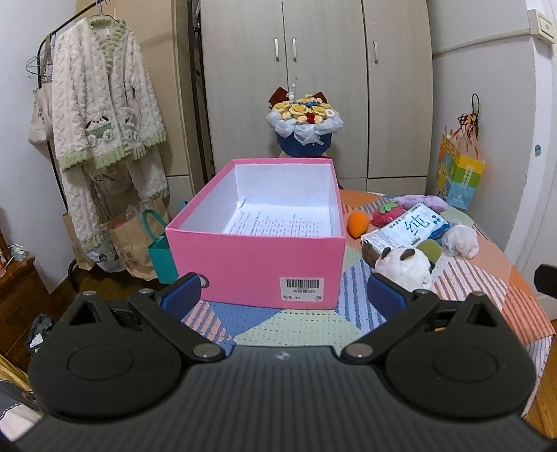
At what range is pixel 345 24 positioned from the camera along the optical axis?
0.853 m

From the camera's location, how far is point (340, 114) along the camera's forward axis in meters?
1.032

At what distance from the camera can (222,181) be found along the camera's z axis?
459 mm

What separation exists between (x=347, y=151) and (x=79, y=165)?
43.40 inches

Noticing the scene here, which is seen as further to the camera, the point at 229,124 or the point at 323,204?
the point at 229,124

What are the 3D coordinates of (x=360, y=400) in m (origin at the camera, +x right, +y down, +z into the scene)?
(0.016, 0.038, 0.042)

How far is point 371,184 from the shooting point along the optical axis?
46.35 inches

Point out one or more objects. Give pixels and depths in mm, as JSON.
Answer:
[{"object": "box", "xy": [258, 264], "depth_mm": 276}]

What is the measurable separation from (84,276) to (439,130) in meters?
2.149

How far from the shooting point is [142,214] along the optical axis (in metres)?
1.033

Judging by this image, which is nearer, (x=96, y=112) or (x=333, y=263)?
(x=333, y=263)

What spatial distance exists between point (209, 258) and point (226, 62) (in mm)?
950

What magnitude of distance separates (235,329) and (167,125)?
1149mm

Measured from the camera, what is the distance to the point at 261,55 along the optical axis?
0.921 metres

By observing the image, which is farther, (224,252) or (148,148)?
(148,148)

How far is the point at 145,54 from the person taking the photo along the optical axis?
96.0cm

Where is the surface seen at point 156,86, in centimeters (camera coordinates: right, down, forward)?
(-60.5, -61.8, 104.3)

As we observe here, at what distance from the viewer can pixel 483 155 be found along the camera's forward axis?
0.699 metres
